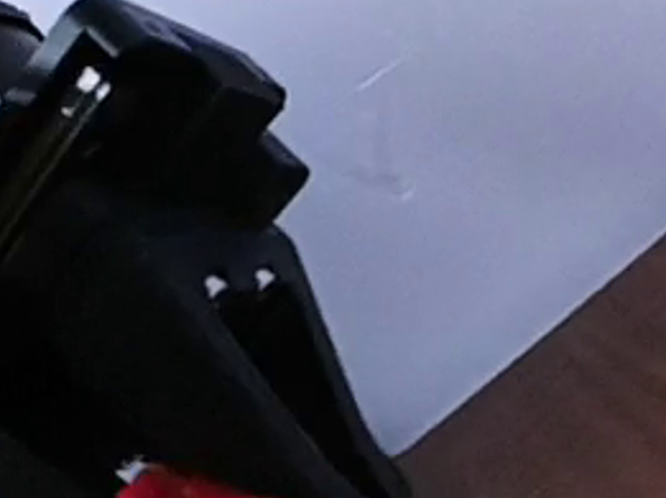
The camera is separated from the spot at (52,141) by 12.0 centimetres.
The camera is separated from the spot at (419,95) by 61.3 centimetres.
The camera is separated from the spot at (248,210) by 15.0 centimetres.
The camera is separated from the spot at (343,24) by 59.2 centimetres.
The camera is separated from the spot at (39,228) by 11.7 centimetres.
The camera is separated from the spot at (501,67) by 61.5 centimetres.
